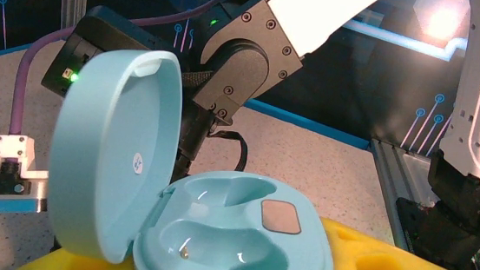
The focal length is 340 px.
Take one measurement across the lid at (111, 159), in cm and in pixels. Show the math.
True span ≈ 4.1 cm
Opposite edges: (95, 257), (130, 50)
Apparent span = sqrt((130 - 95)^2 + (257 - 50)^2) = 210 px
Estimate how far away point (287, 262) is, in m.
0.068
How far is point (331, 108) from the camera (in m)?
0.720
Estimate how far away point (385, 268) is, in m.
0.076
